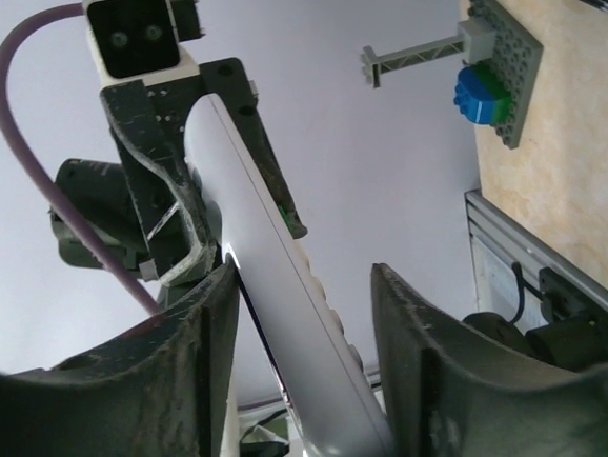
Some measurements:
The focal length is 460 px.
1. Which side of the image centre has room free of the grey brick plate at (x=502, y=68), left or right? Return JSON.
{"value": "left"}
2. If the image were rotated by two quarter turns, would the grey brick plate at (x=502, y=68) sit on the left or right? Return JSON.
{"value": "left"}
